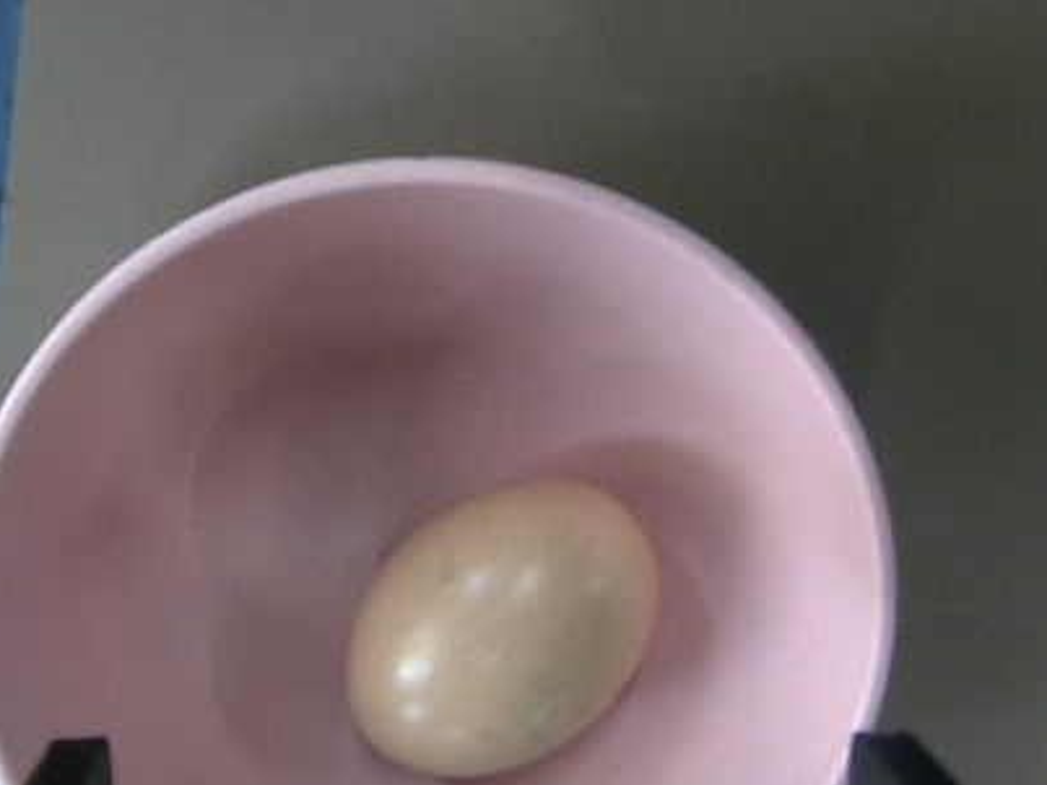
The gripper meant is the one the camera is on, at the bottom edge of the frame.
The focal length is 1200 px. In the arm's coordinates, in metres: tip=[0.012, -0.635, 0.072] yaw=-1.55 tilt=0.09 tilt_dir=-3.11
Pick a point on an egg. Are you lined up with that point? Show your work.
Egg: pixel (507, 619)
Where the gripper would land: (454, 643)
Offset right in the picture ≈ 0.008 m
Offset up in the picture ≈ 0.004 m
Picture right, in the arm's axes = (cos(yaw), sin(yaw)) = (cos(-1.55), sin(-1.55)) = (0.021, -1.000)
Picture up, in the arm's axes = (-sin(yaw), cos(yaw)) = (1.000, 0.021)
Move = offset right × picture right + offset up × picture up = 0.008 × (0.021, -1.000) + 0.004 × (1.000, 0.021) = (0.004, -0.008) m
Goal = tip + move = (0.012, -0.635) + (0.004, -0.008) = (0.016, -0.643) m
Distance to move = √(0.004² + (-0.008)²) = 0.009 m
Lined up (within 0.02 m)? 0.009 < 0.02, so yes
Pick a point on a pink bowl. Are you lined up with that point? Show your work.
Pink bowl: pixel (357, 347)
Where the gripper would land: (454, 643)
Offset right in the picture ≈ -0.016 m
Offset up in the picture ≈ 0.045 m
Picture right, in the arm's axes = (cos(yaw), sin(yaw)) = (cos(-1.55), sin(-1.55)) = (0.021, -1.000)
Picture up, in the arm's axes = (-sin(yaw), cos(yaw)) = (1.000, 0.021)
Move = offset right × picture right + offset up × picture up = -0.016 × (0.021, -1.000) + 0.045 × (1.000, 0.021) = (0.045, 0.017) m
Goal = tip + move = (0.012, -0.635) + (0.045, 0.017) = (0.057, -0.618) m
Distance to move = √(0.045² + 0.017²) = 0.048 m
Lined up (within 0.02 m)? 0.048 ≥ 0.02, so no
